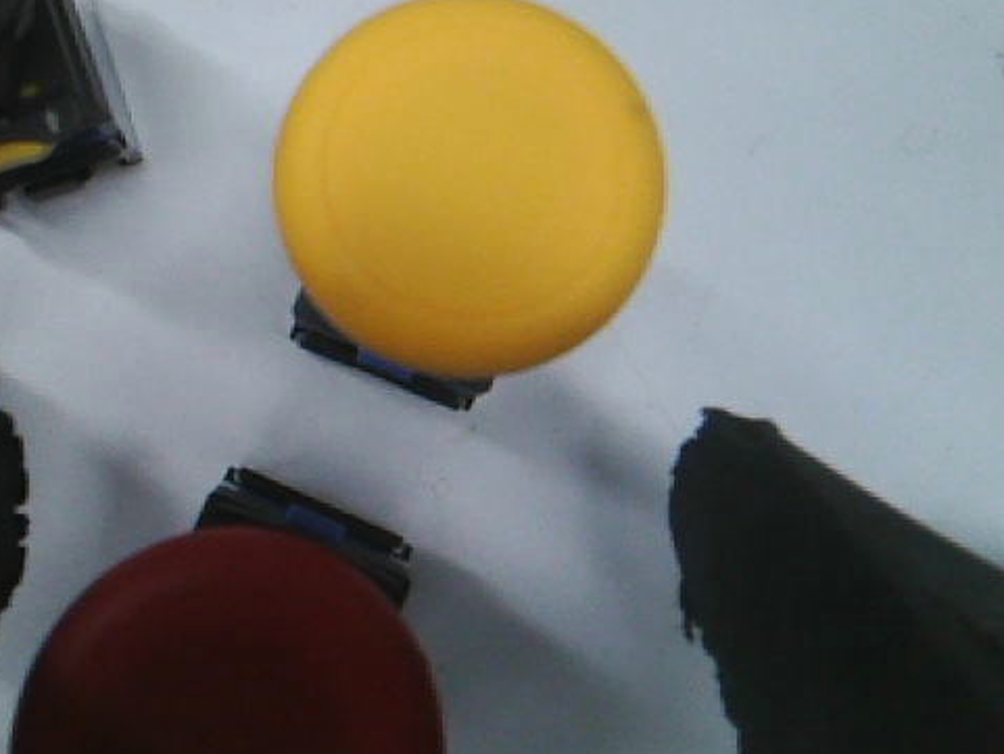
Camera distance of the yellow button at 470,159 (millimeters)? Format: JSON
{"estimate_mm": 98}
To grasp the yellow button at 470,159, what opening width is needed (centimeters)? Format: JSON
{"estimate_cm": 3.7}
